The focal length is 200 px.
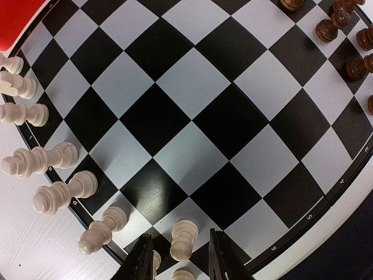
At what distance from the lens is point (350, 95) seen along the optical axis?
101 mm

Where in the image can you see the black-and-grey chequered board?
(192,117)

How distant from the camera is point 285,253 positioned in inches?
4.91

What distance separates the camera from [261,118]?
10.9 centimetres

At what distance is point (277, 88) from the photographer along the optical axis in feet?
0.351

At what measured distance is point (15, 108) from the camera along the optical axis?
94 millimetres

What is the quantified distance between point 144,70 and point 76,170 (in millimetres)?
81

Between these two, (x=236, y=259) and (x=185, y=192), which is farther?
(x=185, y=192)

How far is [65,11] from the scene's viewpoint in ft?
0.400

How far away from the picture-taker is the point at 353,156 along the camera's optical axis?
102 mm

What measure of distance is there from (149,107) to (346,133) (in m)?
0.131

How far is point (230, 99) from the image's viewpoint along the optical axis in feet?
0.363

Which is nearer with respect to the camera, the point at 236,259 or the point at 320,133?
the point at 236,259

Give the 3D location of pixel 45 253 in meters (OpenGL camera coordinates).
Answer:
(-0.143, -0.118, -0.152)

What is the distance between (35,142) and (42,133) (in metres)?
0.010

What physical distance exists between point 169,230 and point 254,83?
10.3cm

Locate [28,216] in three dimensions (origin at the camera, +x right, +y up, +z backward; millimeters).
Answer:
(-156, -78, -152)

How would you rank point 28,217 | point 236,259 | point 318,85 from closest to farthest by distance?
point 236,259
point 318,85
point 28,217
